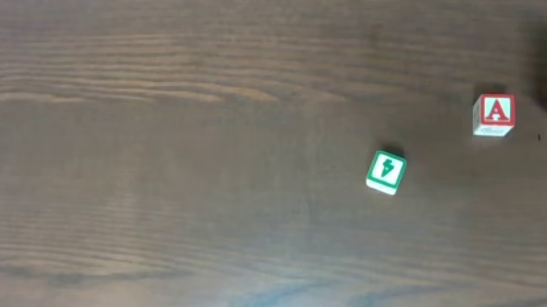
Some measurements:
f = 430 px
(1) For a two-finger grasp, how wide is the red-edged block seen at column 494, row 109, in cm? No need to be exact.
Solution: 4 centimeters.
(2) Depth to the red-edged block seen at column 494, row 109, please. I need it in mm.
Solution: 387 millimeters.
